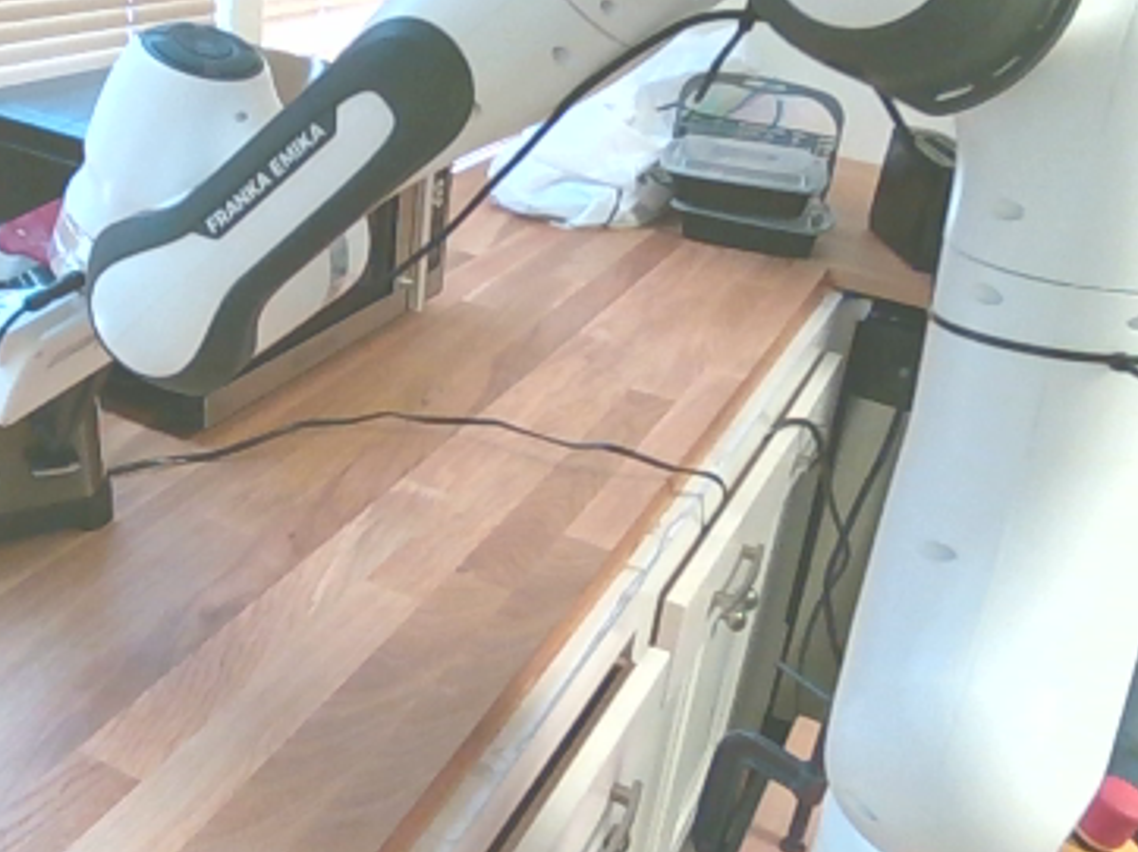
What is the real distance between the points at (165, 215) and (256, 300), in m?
0.062
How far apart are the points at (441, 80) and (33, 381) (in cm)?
35.5
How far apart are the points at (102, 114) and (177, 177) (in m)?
0.055
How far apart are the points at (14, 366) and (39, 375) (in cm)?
2.5
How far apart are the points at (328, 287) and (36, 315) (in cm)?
17.9
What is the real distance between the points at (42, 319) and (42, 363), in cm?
2.7
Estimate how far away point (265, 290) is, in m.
0.614
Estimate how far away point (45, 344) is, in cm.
74.3
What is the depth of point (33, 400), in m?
0.781
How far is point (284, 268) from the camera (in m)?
0.605
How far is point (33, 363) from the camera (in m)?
0.745
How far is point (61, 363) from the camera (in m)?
0.781
